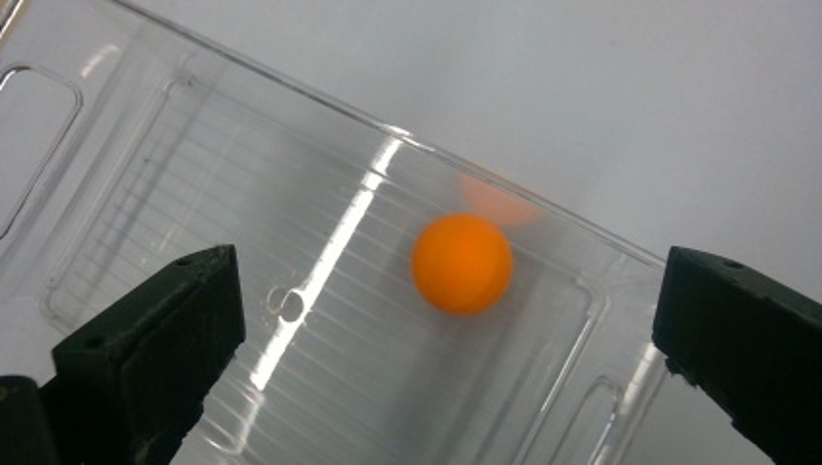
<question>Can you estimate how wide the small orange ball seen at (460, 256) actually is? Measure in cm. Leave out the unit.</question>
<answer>3.6</answer>
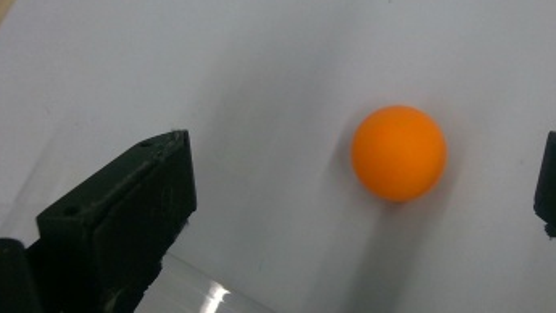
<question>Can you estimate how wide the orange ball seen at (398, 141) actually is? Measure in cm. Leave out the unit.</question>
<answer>3.7</answer>
